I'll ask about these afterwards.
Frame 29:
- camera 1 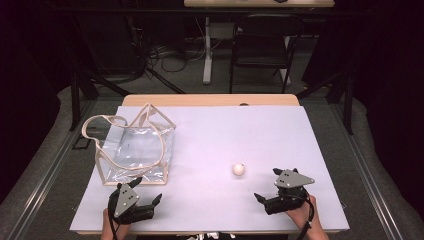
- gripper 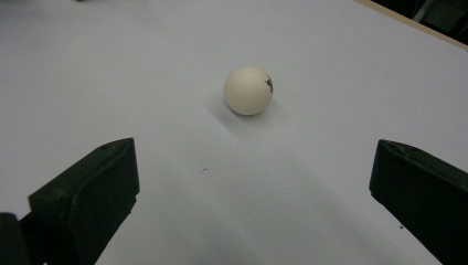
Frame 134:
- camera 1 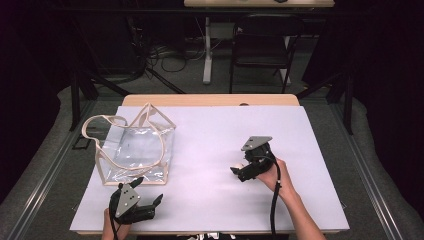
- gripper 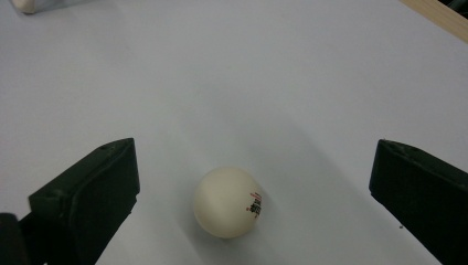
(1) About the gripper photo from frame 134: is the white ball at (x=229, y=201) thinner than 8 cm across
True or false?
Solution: True
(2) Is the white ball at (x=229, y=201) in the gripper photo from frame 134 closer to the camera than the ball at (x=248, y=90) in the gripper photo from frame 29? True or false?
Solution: True
